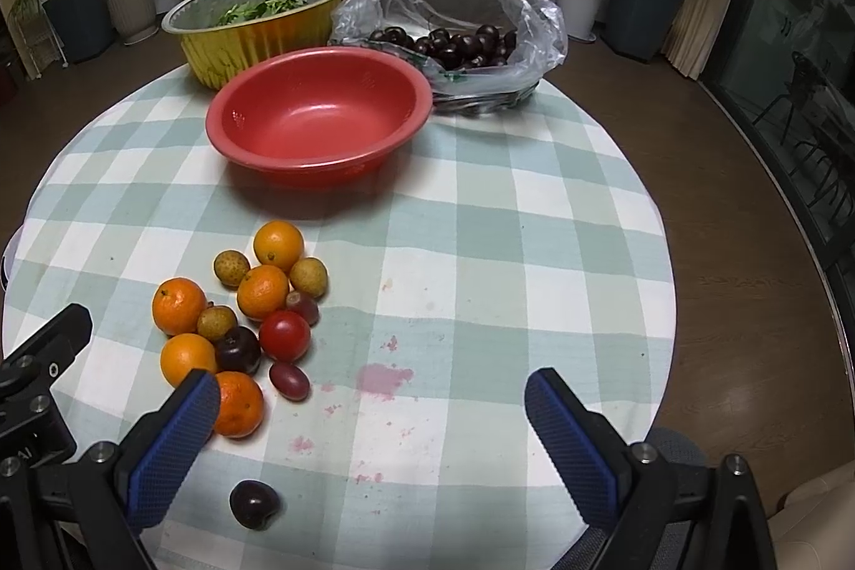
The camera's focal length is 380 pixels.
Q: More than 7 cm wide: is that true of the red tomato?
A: Nope.
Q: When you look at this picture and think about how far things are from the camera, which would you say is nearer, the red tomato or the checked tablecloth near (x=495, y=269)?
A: The red tomato.
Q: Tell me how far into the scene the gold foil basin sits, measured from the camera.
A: 33.2 cm.
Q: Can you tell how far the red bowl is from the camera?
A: 37.7 cm.
